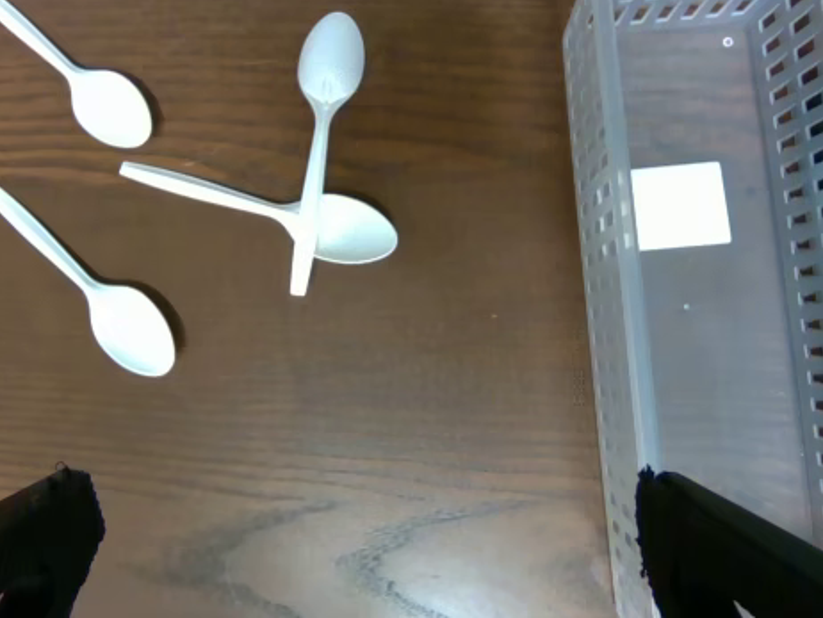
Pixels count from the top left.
Q: If the camera turned away from the handle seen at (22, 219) by mistake, from which edge of the view would the handle leave, left or right? Format: JSON
A: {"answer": "left"}
Q: Does moving the handle to the image centre require increasing its x-coordinate? Format: JSON
A: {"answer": "yes"}
